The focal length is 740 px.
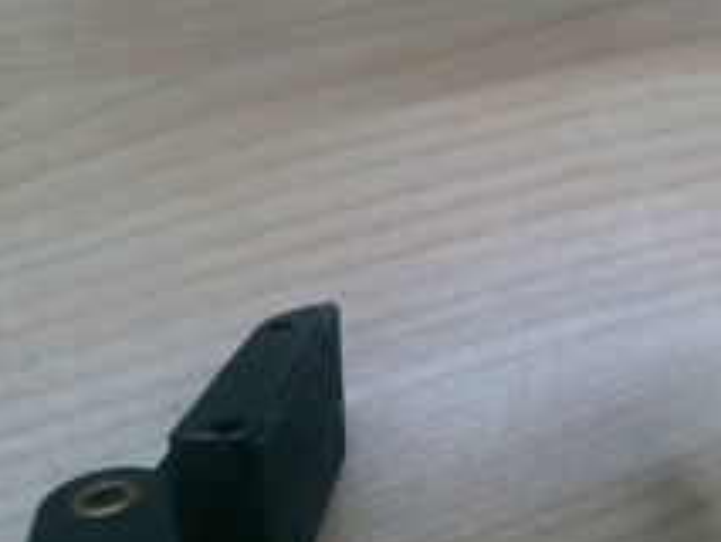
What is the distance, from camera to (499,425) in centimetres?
11.0

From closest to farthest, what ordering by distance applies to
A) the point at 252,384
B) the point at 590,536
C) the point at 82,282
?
the point at 252,384, the point at 590,536, the point at 82,282

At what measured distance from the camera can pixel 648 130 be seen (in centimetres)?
14.5

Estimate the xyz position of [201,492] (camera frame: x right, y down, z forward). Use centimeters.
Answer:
(-1.4, 2.0, 6.8)

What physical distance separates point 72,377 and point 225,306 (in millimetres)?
24

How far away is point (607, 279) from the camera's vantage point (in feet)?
0.409

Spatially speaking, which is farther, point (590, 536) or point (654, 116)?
point (654, 116)

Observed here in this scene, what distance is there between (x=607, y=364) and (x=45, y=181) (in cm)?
10.1

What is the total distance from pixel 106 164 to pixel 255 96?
30mm

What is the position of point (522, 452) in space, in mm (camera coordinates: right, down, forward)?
(25, 27, 107)

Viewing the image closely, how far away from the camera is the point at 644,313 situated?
12.1cm

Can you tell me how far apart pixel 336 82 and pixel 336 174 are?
24 millimetres

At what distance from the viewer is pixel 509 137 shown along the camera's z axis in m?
0.143

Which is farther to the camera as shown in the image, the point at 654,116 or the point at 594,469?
the point at 654,116

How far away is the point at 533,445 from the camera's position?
0.108 m

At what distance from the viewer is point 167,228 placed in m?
0.132

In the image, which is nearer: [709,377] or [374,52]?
[709,377]

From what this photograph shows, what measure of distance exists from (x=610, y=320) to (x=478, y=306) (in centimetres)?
2.3

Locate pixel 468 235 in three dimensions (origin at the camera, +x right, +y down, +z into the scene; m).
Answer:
(0.019, -0.006, 0.130)

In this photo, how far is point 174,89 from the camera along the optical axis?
5.91 inches

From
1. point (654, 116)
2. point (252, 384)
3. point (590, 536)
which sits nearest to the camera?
point (252, 384)

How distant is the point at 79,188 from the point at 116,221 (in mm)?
10

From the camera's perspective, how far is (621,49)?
0.520 ft
